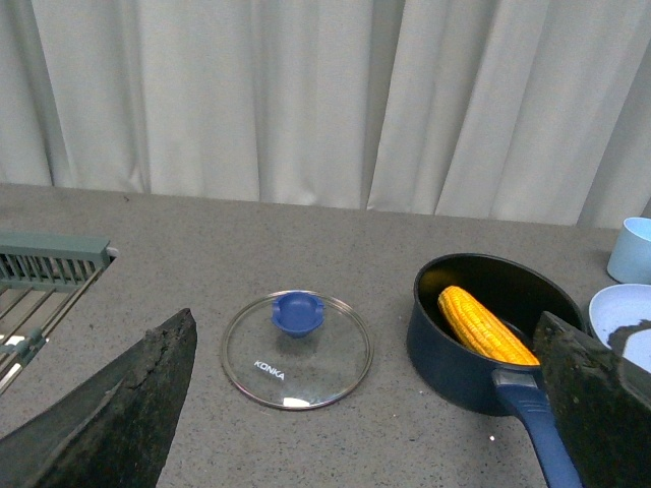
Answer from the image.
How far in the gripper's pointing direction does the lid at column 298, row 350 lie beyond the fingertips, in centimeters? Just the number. 26.0
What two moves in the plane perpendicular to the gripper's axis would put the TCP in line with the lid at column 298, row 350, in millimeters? left by 40, then down by 258
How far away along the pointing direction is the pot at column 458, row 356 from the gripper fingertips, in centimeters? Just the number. 19.4
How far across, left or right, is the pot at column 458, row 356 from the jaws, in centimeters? right by 11.2
